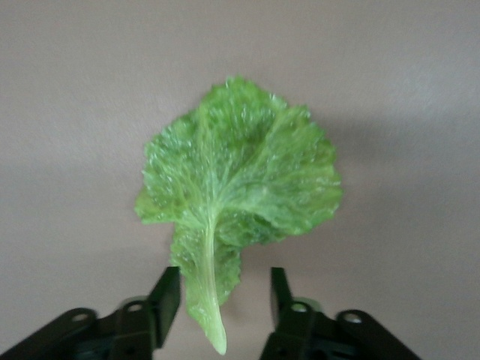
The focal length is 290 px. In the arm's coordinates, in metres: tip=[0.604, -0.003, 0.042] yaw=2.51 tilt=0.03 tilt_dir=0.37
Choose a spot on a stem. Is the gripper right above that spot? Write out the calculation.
Stem: pixel (209, 300)
Where the gripper would land: (228, 264)
Gap right in the image ≈ -0.012 m
Gap up in the image ≈ -0.019 m
Image right, in the arm's axes = (cos(yaw), sin(yaw)) = (cos(2.51), sin(2.51)) = (-0.807, 0.590)
Image up, in the arm's axes = (-sin(yaw), cos(yaw)) = (-0.590, -0.807)
Move = gap right * image right + gap up * image up = -0.012 * (-0.807, 0.590) + (-0.019) * (-0.590, -0.807) = (0.021, 0.008) m
Target = tip + move = (0.604, -0.003) + (0.021, 0.008) = (0.625, 0.005) m
Length of the move = sqrt(0.021^2 + 0.008^2) = 0.022 m
Lined up (within 0.02 m)? 0.022 >= 0.02, so no
